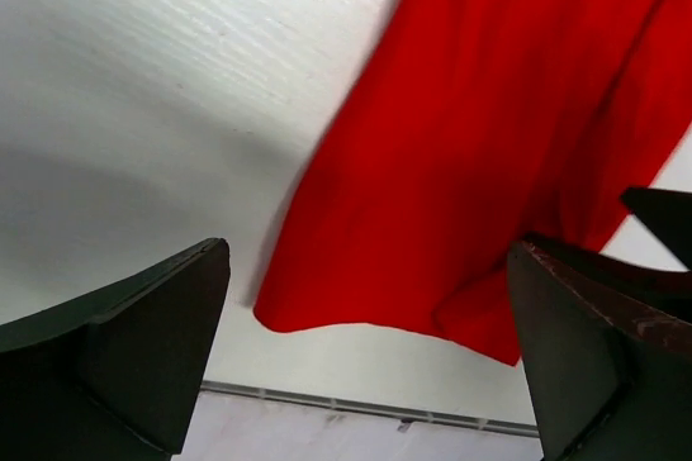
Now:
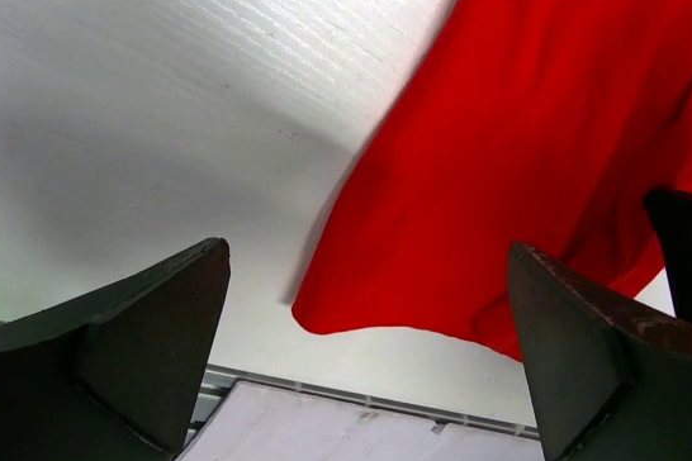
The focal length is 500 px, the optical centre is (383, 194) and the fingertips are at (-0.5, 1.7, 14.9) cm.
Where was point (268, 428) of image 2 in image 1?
[233, 440]
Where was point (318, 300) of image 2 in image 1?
[280, 300]
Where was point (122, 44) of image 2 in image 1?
[73, 46]
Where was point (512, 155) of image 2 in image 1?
[459, 149]
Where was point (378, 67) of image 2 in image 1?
[328, 65]
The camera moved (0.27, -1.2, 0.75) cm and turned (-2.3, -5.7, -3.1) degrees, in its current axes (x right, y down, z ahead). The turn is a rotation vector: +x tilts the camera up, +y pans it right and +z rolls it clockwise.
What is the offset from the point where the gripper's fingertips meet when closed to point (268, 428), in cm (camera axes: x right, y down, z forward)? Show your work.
Match in image 1: (233, 440)
Lens distortion: small
Without the rotation = (233, 440) rotated by (2.3, 5.7, 3.1) degrees = (276, 403)
Parallax in y = 403 - 428 = -25 px
Pixels from centre = 403 - 194 = 209 px
Depth = (focal length * move down - pixels from centre * move ahead) / parallax = (500 * (-1.2) - 209 * 0.75) / (-25) = (-600 - 156.75) / (-25) = -756.75 / (-25) = 30.3 cm
Right of the camera ~ -7.1 cm
Down from the camera ~ 14.3 cm
Offset = (right, down, depth) - fingertips = (-7.1, 14.3, 30.3) - (-0.5, 1.7, 14.9) = (-6.6, 12.6, 15.4) cm
Between the fingers? no
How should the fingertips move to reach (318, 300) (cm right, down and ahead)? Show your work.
Match in image 1: (280, 300)
Lens distortion: small
Without the rotation = (280, 300) rotated by (2.3, 5.7, 3.1) degrees = (327, 273)
Parallax in y = 273 - 300 = -27 px
Pixels from centre = 273 - 194 = 79 px
Depth = (focal length * move down - pixels from centre * move ahead) / parallax = (500 * (-1.2) - 79 * 0.75) / (-27) = (-600 - 59.25) / (-27) = -659.25 / (-27) = 24.4 cm
Right of the camera = (x - centre x) * depth / focal length = (318 - 383) * 24.4 / 500 = -3.2 cm
Down from the camera = (y - centre y) * depth / focal length = (300 - 194) * 24.4 / 500 = 5.2 cm
Offset = (right, down, depth) - fingertips = (-3.2, 5.2, 24.4) - (-0.5, 1.7, 14.9) = (-2.7, 3.5, 9.5) cm
Between the fingers? no
